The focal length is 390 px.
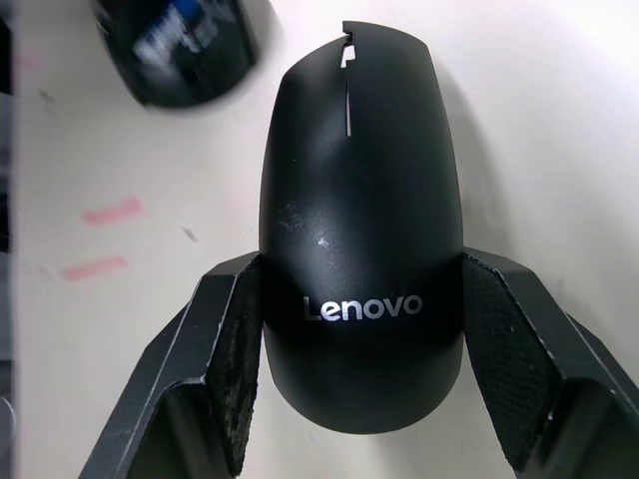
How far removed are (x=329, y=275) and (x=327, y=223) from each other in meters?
0.012

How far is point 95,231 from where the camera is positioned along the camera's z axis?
0.488 ft

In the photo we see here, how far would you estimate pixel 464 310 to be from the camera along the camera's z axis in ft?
0.290

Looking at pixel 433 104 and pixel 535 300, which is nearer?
pixel 535 300

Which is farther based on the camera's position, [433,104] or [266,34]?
[266,34]

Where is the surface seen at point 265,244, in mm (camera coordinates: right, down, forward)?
(-14, 2, 96)

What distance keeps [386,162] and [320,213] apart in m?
0.020

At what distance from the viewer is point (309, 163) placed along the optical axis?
0.308 ft

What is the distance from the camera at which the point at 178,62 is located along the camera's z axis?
155 mm

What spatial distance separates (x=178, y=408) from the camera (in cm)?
5.5

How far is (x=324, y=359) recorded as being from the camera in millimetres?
82

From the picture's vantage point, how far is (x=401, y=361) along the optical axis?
81 mm

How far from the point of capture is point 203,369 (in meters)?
0.056

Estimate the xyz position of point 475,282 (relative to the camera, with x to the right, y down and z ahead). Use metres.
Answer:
(0.032, 0.010, 0.082)

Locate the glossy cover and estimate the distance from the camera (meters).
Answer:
(359, 240), 0.084 meters

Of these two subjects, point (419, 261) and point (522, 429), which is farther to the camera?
point (419, 261)

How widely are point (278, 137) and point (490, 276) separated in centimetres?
6.3
